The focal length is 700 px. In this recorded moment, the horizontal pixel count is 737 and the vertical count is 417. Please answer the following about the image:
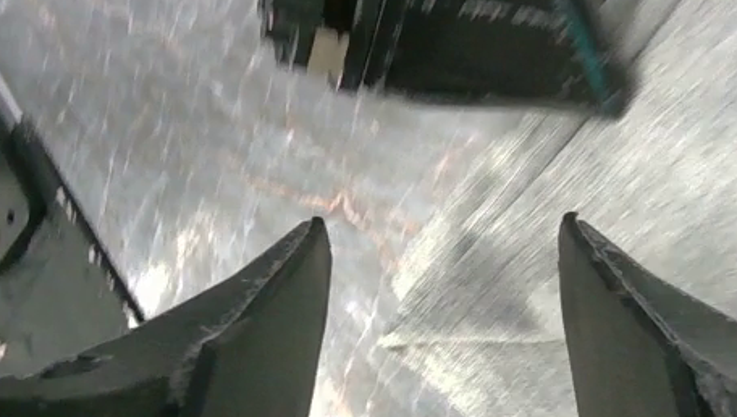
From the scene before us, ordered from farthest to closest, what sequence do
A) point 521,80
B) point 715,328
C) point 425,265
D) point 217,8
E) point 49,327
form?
point 49,327 → point 217,8 → point 425,265 → point 521,80 → point 715,328

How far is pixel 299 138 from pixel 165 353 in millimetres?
192

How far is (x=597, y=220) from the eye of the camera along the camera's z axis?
19.9cm

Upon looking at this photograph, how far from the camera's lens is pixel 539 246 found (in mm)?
209

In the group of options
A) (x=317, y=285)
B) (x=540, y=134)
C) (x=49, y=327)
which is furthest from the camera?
(x=49, y=327)

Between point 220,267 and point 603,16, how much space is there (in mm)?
180

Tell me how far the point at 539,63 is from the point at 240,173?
0.152m

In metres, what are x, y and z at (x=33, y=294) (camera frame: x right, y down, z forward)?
(-0.158, 0.040, 0.357)

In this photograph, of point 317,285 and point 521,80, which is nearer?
point 317,285

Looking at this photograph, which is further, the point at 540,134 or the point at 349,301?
the point at 349,301

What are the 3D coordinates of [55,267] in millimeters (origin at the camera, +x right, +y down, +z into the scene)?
(-145, 27, 350)

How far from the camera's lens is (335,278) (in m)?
0.263

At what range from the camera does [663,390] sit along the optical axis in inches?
2.97

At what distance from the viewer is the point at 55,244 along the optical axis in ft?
1.152

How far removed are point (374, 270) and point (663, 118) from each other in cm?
11.5

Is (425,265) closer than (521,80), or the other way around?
(521,80)

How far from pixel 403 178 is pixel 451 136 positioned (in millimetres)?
24

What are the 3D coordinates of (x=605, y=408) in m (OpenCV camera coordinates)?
(0.036, 0.031, 0.106)

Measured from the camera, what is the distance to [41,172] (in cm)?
35.9

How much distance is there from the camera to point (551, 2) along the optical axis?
6.41 inches

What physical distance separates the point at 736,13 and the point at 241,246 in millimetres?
199

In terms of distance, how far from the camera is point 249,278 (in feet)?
0.368

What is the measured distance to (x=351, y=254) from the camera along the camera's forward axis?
0.259m
